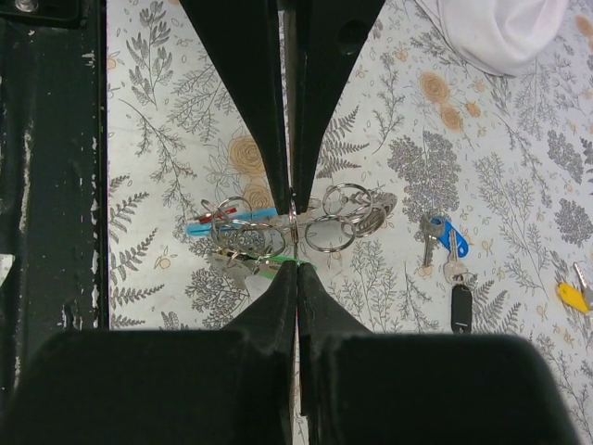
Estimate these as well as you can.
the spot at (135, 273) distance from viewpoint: 0.259 meters.
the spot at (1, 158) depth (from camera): 0.250 meters.
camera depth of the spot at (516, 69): 0.433 meters.
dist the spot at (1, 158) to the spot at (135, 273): 0.122 meters.
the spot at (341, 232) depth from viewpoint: 0.318 meters.
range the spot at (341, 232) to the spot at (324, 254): 0.026 meters.
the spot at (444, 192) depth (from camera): 0.369 meters.
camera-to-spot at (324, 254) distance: 0.309 meters.
